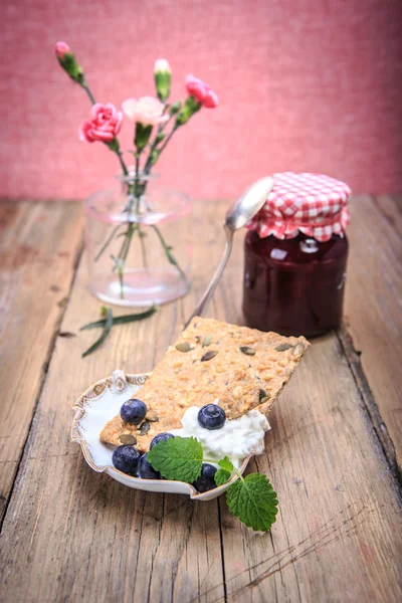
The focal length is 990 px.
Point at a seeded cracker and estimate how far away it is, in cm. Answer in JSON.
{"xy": [211, 377], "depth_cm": 57.4}
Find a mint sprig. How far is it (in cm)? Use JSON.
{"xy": [238, 493], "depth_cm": 51.1}
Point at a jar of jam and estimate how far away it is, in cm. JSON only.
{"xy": [297, 256], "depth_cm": 63.7}
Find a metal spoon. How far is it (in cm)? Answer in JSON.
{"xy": [230, 227], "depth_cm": 66.0}
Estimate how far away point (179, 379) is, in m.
0.580
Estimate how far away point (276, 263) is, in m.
0.642
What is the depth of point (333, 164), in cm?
97.3
